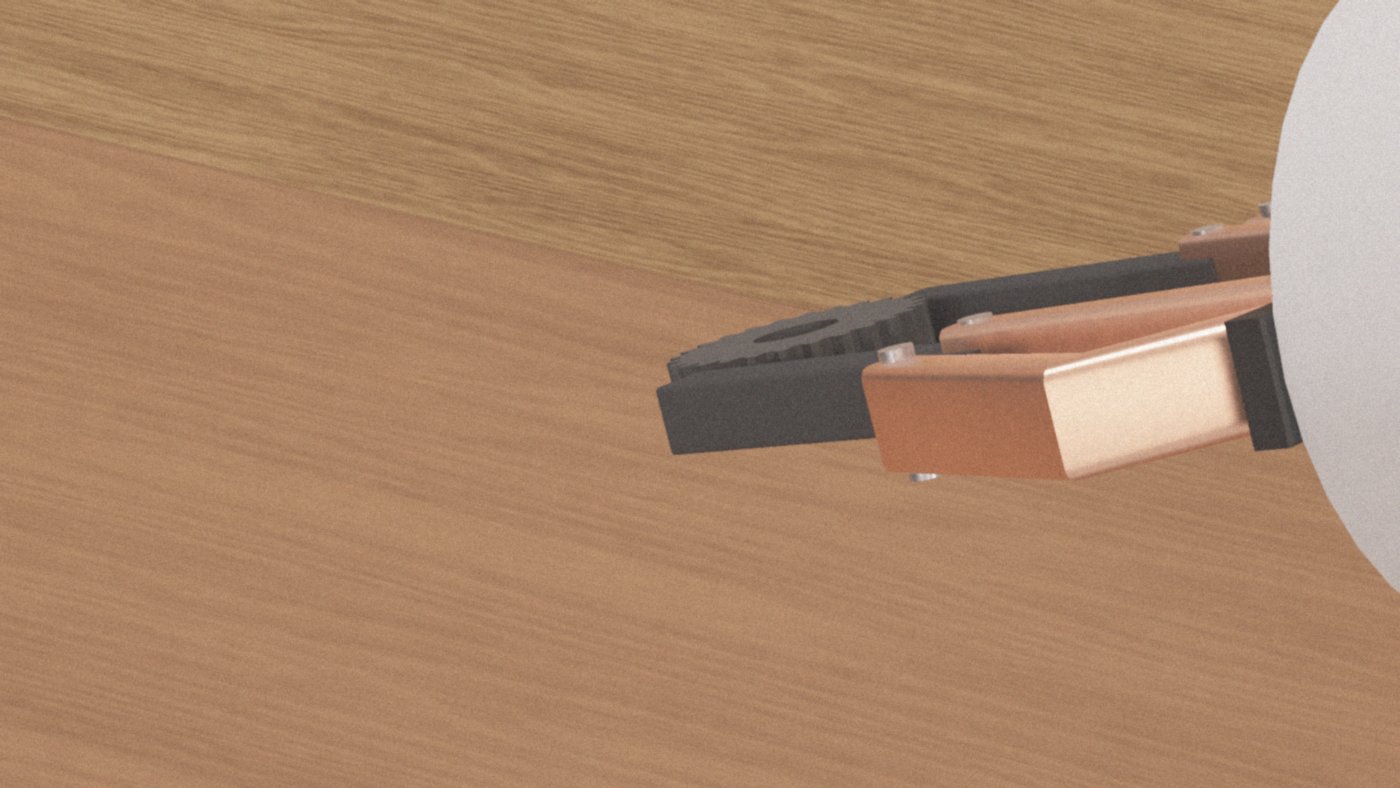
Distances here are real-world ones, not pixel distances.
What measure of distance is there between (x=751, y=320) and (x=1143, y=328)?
1.182 feet

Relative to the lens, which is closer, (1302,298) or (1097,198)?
(1302,298)

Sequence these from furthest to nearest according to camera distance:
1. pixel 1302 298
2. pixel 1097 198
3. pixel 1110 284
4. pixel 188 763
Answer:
1. pixel 1097 198
2. pixel 188 763
3. pixel 1110 284
4. pixel 1302 298

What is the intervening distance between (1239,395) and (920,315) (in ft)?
0.349

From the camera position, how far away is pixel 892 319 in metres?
0.554

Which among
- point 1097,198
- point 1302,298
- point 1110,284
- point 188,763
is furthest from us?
point 1097,198

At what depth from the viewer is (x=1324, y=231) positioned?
1.464 ft

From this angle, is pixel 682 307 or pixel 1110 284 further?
pixel 682 307

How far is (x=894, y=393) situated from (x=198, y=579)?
35.4cm

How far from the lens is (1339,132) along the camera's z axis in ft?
1.470

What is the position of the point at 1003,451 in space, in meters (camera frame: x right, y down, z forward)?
(0.035, 0.007, 0.472)

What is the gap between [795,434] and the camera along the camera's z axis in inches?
20.84

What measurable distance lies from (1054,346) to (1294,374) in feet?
0.170

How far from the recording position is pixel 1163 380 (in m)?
0.460

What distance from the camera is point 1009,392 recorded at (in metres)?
0.467

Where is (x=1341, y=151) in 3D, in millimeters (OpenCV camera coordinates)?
(71, -27, 447)

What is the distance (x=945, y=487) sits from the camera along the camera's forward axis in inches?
32.56

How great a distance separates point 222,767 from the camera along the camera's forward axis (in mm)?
803

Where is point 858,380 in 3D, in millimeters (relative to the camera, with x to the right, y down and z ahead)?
(20, -2, 518)

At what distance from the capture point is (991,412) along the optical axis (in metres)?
0.472

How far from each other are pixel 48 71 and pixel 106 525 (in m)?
1.159
